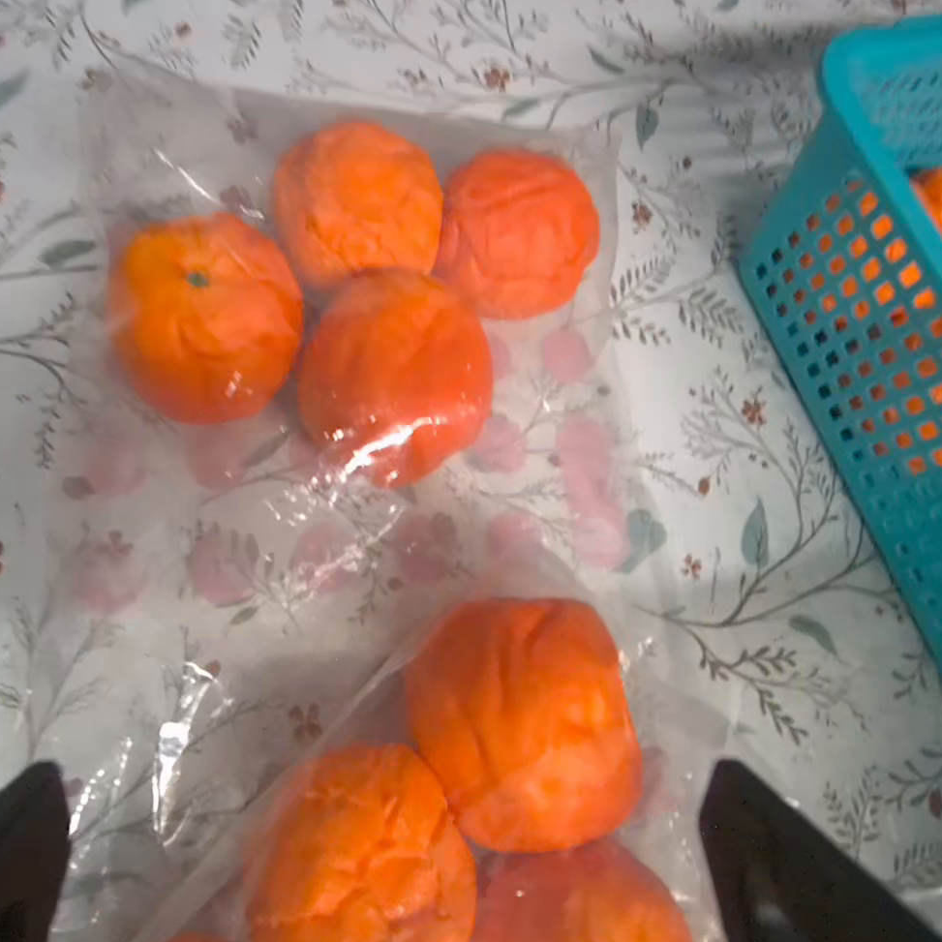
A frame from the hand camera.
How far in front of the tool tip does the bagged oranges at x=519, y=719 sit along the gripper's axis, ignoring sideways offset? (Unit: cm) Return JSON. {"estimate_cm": 6.1}
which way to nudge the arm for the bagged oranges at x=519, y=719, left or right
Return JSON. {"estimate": "right"}
